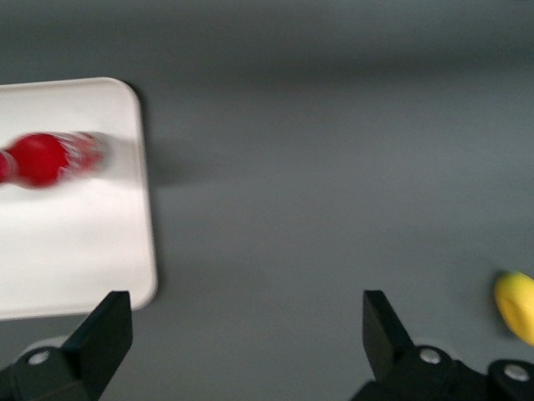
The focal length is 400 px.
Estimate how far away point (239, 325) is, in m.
0.467
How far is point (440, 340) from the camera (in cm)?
47.9
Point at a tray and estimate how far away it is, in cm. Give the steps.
Location: (49, 246)
Opposite edges: (30, 83), (47, 315)
Apparent size = sqrt((47 - 30)^2 + (315 - 83)^2) = 233 px
Physical size: about 26.8 cm
Distance = focal length * physical size / apparent size = 400 * 26.8 / 233 = 46.0 cm
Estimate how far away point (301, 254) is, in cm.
46.4
